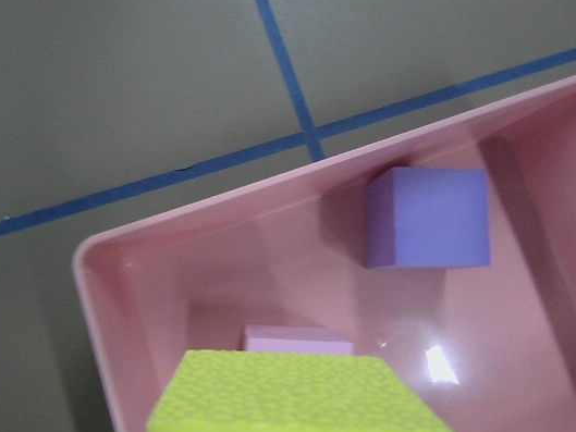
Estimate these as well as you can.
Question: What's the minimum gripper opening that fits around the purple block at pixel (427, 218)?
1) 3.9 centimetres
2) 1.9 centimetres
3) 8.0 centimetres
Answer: 3) 8.0 centimetres

